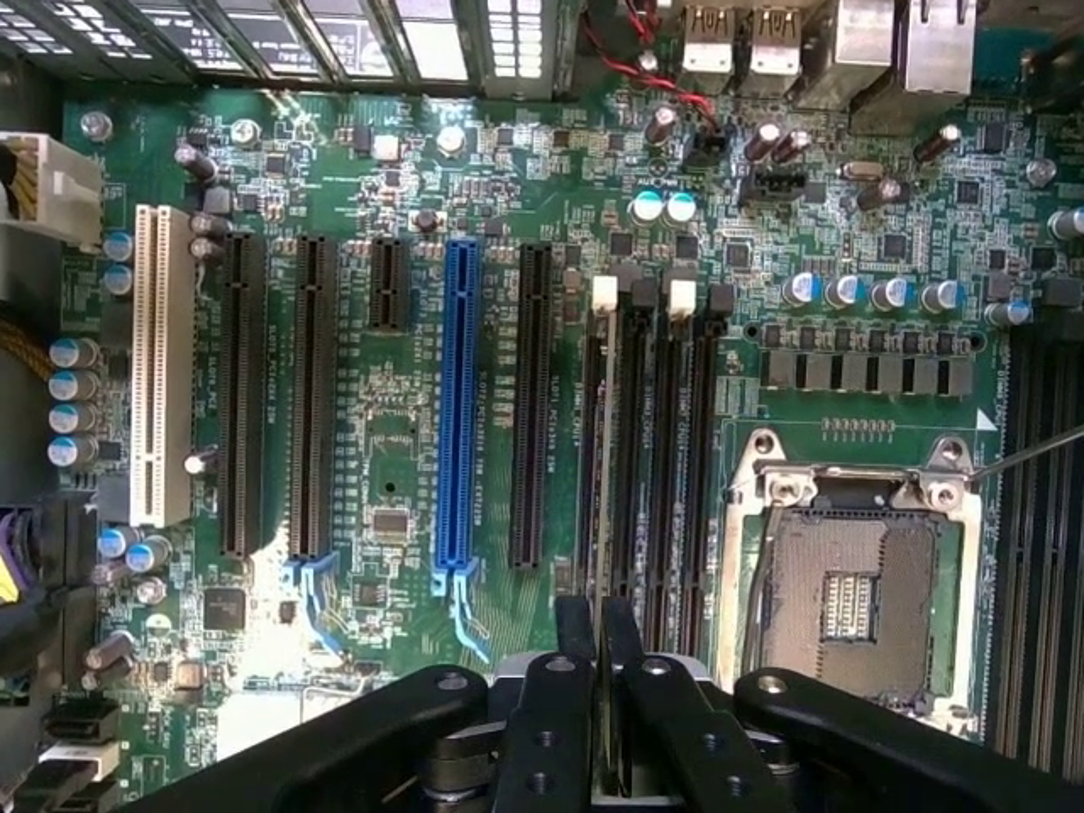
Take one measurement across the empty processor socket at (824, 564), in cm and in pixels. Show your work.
True span ~ 7.8 cm
Edge pixels: (720, 558), (978, 574)
Span in pixels = sqrt((978 - 720)**2 + (574 - 558)**2) = 258 px
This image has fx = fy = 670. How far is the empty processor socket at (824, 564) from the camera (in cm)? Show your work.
Distance = focal length * true span / span in pixels = 670 * 7.8 / 258 = 20.3 cm
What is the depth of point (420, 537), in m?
0.193
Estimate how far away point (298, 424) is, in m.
0.186
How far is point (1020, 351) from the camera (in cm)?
19.1
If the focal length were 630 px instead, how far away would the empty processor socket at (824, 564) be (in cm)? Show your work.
Distance = focal length * true span / span in pixels = 630 * 7.8 / 258 = 19.0 cm
